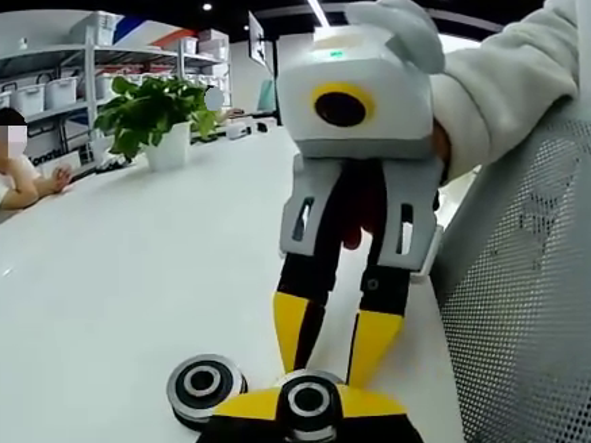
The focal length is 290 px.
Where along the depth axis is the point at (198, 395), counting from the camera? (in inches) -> Around 4.5 inches.
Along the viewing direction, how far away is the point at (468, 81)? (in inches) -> It's about 6.8 inches away.
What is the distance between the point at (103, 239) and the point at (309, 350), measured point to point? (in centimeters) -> Around 35.6 centimeters, point to point.
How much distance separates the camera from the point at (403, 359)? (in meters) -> Approximately 0.149 meters.
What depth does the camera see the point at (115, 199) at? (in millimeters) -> 554 millimeters or so.
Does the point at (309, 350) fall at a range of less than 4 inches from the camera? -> no
